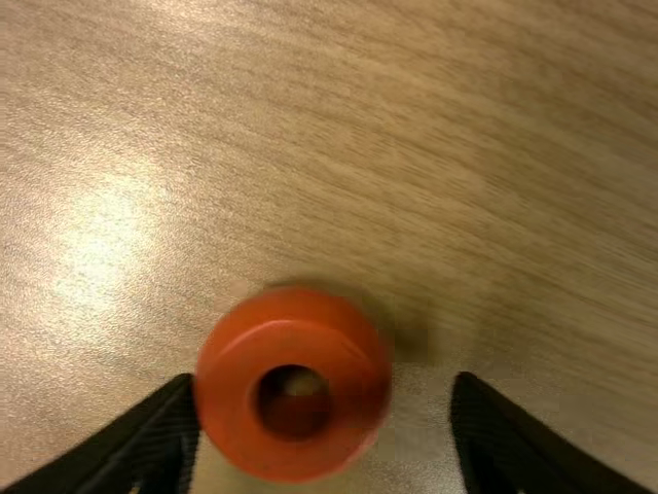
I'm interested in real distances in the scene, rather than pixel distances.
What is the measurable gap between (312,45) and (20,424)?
4.66 inches

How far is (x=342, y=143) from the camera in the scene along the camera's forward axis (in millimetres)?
93

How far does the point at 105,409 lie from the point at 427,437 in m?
0.084

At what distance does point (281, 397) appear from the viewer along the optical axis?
9.7 centimetres

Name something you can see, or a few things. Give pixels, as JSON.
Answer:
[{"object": "orange ring", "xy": [231, 412]}]

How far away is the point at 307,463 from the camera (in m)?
0.084

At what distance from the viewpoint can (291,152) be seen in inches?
3.64

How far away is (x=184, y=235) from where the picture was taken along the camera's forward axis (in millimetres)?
95

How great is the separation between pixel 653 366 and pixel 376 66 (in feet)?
0.348

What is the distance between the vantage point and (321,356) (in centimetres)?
8.1

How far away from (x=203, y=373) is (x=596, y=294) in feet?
0.320

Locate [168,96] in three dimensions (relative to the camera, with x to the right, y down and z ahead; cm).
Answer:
(-3.5, -3.4, 9.0)

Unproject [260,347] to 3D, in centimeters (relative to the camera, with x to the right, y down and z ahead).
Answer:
(-1.2, 2.0, 8.0)

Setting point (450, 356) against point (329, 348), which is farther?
point (450, 356)

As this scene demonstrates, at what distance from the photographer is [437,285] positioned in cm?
9.9

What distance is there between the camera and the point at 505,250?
0.098m
